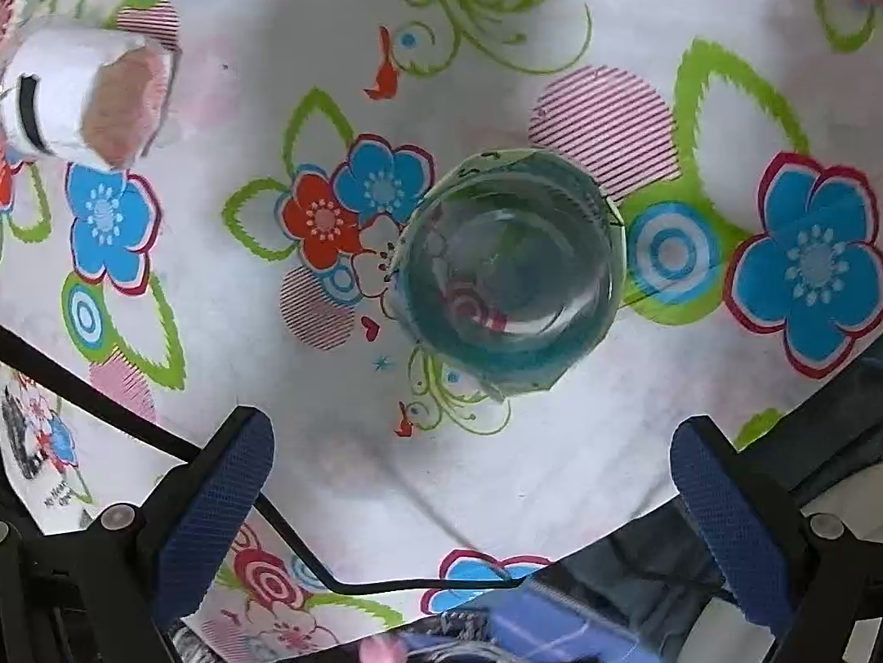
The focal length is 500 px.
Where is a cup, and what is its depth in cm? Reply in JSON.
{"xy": [510, 271], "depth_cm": 11.9}
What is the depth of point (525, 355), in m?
0.12
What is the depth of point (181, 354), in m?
0.22
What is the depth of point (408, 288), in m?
0.12
